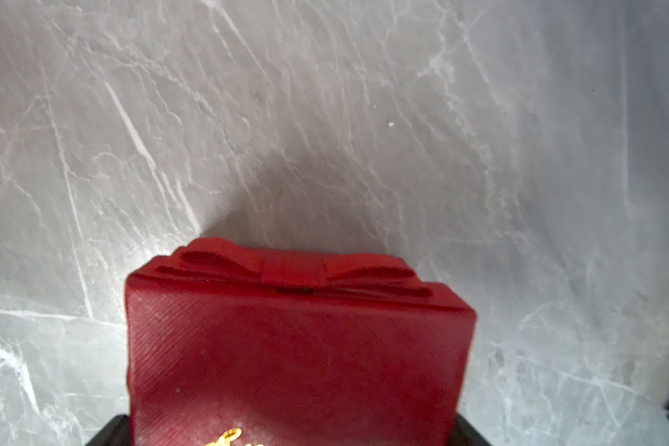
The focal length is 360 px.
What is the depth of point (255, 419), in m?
0.085
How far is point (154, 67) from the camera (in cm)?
12.8
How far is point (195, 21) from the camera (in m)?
0.124
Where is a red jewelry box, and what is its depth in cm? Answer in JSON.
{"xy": [299, 358], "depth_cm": 8.3}
